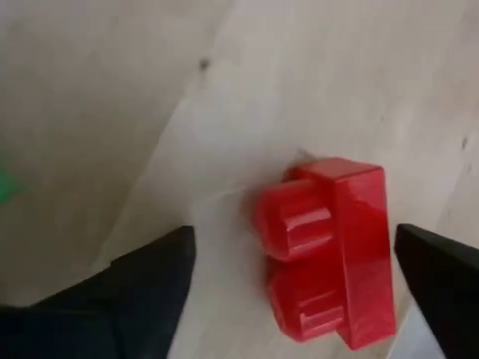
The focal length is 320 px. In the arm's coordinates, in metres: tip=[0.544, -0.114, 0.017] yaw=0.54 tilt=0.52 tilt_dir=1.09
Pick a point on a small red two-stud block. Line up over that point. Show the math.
Small red two-stud block: at (327, 253)
Where the gripper would land: (296, 235)
Error right in the picture ≈ 0.009 m
Error up in the picture ≈ -0.007 m
Picture right, in the arm's axes = (cos(yaw), sin(yaw)) = (cos(0.54), sin(0.54)) = (0.858, 0.514)
Picture up, in the arm's axes = (-sin(yaw), cos(yaw)) = (-0.514, 0.858)
Move = error right × picture right + error up × picture up = 0.009 × (0.858, 0.514) + (-0.007) × (-0.514, 0.858) = (0.011, -0.001) m
Goal = tip + move = (0.544, -0.114) + (0.011, -0.001) = (0.555, -0.115) m
Distance to move = √(0.011² + (-0.001)²) = 0.011 m
Lined up before the move (within 0.02 m)? 0.011 < 0.02, so yes
